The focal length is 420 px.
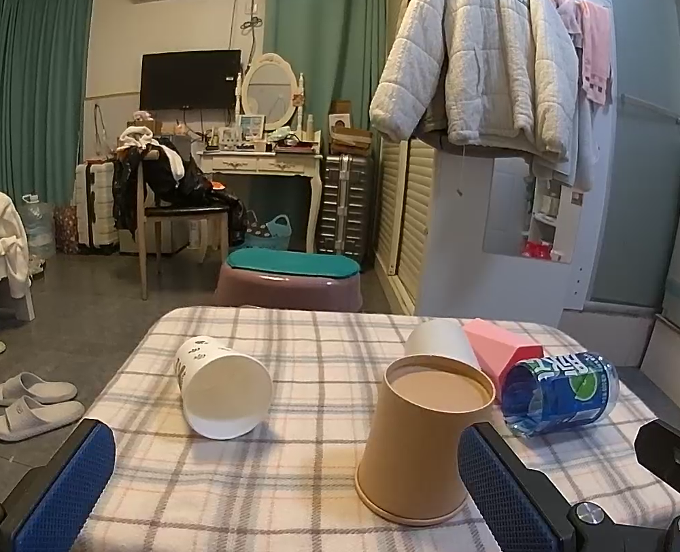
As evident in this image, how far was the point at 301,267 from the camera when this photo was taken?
0.955 metres

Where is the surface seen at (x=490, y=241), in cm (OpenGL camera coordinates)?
(56.0, 13.3, -148.3)

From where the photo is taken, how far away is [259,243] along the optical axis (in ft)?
6.839

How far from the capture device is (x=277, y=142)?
247.0cm

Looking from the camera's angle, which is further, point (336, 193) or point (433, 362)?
point (336, 193)

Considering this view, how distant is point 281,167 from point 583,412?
230.3 cm

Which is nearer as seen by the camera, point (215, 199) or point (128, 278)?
point (215, 199)

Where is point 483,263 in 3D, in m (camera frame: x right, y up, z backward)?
(0.512, 0.051, -1.428)

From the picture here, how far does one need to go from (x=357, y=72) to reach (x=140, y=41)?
1625 mm

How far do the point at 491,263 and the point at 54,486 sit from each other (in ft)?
4.900

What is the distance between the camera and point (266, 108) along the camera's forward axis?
104.25 inches

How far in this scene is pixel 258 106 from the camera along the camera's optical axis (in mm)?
2641

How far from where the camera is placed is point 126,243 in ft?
8.606

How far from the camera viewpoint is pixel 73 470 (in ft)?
0.236

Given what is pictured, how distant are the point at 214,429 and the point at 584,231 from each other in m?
1.588

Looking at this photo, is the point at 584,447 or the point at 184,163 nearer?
the point at 584,447

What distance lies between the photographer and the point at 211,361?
28.8 centimetres

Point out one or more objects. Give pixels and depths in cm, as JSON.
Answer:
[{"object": "white printed cup", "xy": [224, 388], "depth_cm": 29.8}]
